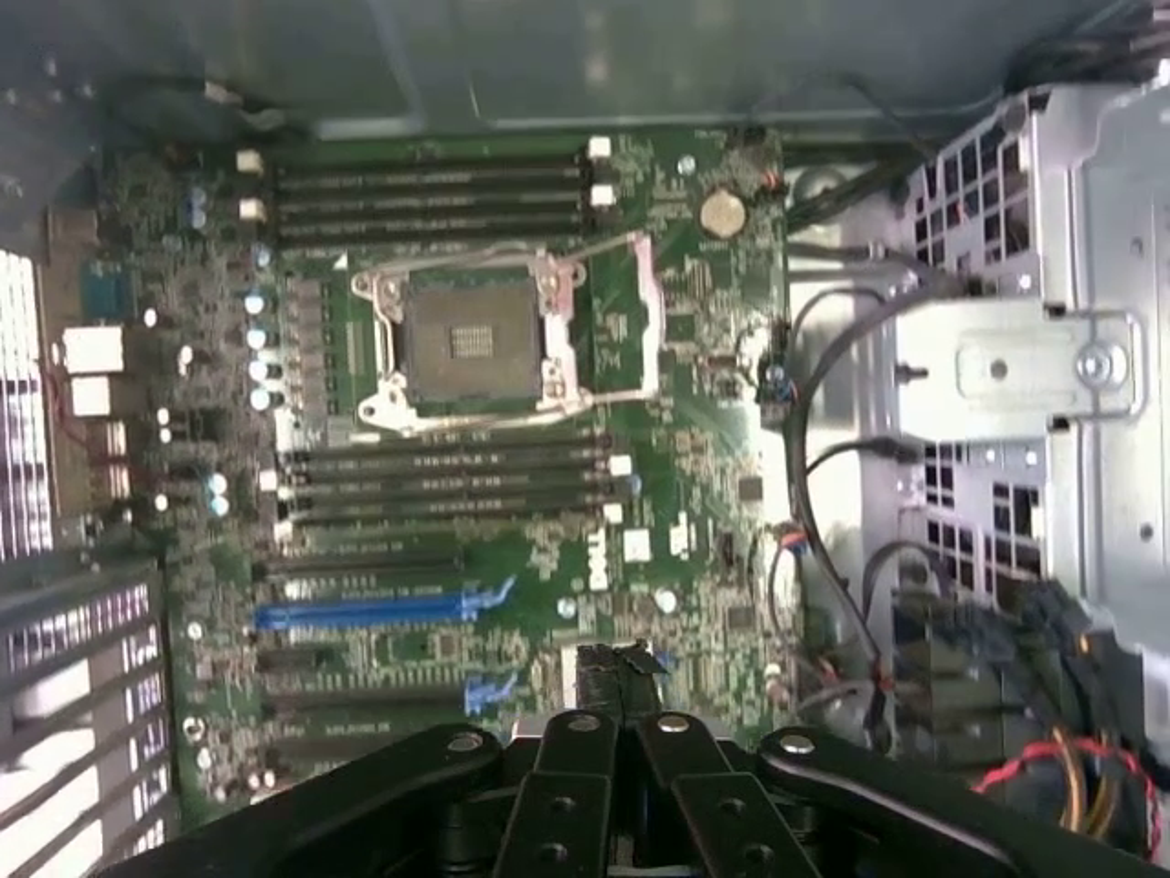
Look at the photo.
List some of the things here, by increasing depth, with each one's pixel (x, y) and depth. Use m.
- red wire: [1011, 769]; 0.237 m
- silver metal bracket: [975, 370]; 0.246 m
- black cable: [880, 558]; 0.313 m
- black memory slot: [324, 236]; 0.313 m
- black memory slot: [494, 167]; 0.314 m
- black memory slot: [487, 196]; 0.315 m
- black memory slot: [355, 564]; 0.316 m
- metal CPU socket: [459, 342]; 0.316 m
- black memory slot: [499, 507]; 0.317 m
- green motherboard: [436, 423]; 0.317 m
- black memory slot: [293, 657]; 0.317 m
- black memory slot: [317, 749]; 0.318 m
- black memory slot: [437, 695]; 0.321 m
- black cable: [894, 449]; 0.340 m

